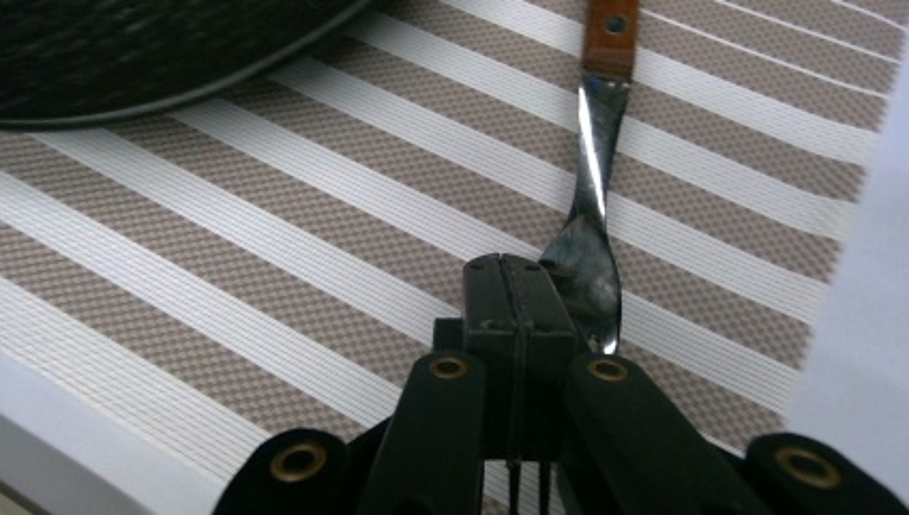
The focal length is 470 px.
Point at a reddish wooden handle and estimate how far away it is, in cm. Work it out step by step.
Pixel: (609, 31)
Edge pixels: (586, 35), (635, 40)
Size in the image = sqrt((635 - 586)^2 + (40 - 35)^2) = 49 px
Physical size ≈ 1.3 cm
Depth = focal length * physical size / size in the image = 470 * 1.3 / 49 = 12.5 cm
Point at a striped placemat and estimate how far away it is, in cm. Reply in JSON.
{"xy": [241, 237], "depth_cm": 12.2}
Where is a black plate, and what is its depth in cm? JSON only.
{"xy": [108, 61], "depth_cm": 11.7}
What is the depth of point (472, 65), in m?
0.134
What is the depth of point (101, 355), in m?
0.114
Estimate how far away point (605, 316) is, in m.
0.095
